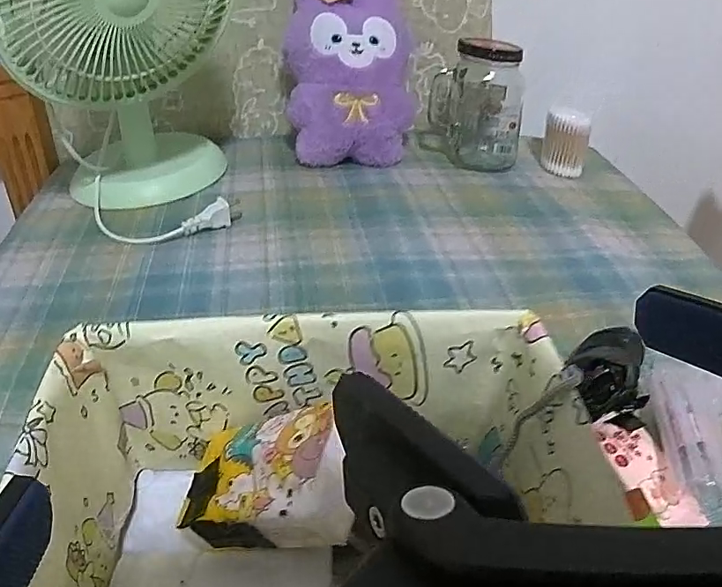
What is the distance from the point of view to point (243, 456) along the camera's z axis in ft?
0.637

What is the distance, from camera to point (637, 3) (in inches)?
23.91

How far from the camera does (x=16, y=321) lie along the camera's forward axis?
343mm

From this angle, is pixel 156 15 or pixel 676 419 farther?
pixel 156 15

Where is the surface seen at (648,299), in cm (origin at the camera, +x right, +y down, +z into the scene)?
(8.8, 0.0, 14.8)

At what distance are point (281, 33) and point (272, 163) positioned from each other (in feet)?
0.534

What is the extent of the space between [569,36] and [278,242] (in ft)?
1.648

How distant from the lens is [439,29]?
607 mm

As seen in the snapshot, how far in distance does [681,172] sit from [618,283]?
50.6 centimetres

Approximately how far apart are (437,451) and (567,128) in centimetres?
58.8

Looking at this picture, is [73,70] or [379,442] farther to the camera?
[73,70]

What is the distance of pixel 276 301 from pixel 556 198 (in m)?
0.341

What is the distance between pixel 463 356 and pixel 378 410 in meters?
0.135

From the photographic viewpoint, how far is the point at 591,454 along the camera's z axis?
6.56 inches

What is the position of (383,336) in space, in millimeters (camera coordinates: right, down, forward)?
(9, 17, 213)

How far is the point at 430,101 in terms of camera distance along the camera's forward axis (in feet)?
2.132

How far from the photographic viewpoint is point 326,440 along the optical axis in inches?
6.82

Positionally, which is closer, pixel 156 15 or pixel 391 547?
pixel 391 547

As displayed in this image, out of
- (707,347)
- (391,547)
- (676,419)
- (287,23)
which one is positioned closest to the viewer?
(391,547)

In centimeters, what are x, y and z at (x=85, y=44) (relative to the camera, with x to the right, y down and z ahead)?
(-20.3, -20.2, 35.4)

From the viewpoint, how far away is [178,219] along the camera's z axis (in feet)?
1.549

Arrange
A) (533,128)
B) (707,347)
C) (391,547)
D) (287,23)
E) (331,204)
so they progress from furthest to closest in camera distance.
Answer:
(533,128)
(287,23)
(331,204)
(707,347)
(391,547)

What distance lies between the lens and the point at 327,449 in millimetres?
171
